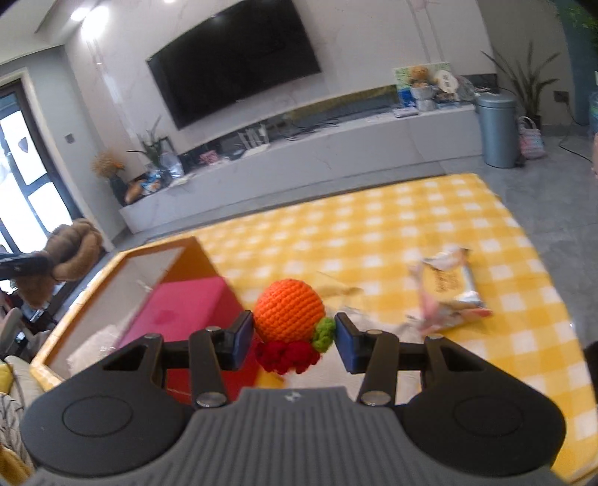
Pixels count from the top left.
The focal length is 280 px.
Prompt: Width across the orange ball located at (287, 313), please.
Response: Something like 3.4 centimetres.

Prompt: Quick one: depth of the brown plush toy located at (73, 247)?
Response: It's about 23.3 centimetres away.

